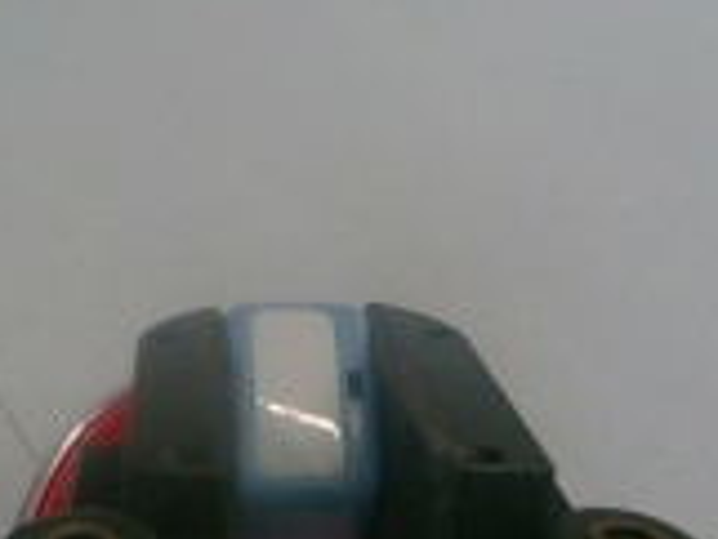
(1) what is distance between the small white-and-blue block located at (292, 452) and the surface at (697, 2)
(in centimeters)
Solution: 21.5 centimeters
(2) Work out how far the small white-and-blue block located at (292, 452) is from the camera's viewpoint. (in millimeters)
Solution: 88 millimeters
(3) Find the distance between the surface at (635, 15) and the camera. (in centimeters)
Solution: 25.8 centimeters
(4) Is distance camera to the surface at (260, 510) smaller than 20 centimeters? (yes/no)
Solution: yes
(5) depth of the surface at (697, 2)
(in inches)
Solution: 10.4 inches
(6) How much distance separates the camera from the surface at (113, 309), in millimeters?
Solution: 176 millimeters
